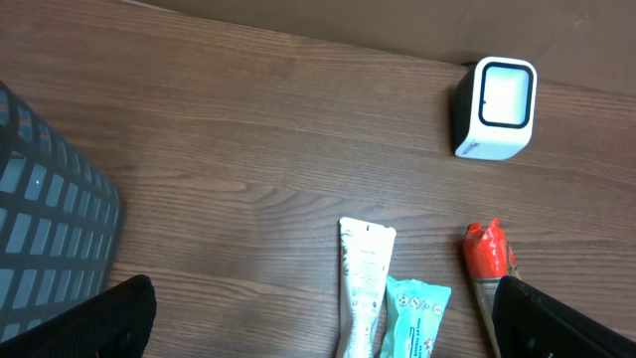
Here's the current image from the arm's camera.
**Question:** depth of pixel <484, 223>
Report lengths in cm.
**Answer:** 45.5 cm

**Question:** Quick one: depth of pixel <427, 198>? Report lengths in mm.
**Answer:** 457 mm

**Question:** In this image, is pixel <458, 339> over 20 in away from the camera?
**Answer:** no

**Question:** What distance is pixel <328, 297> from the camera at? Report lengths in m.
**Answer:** 0.404 m

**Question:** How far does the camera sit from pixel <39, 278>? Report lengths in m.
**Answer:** 0.244 m

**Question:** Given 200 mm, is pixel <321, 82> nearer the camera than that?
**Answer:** no

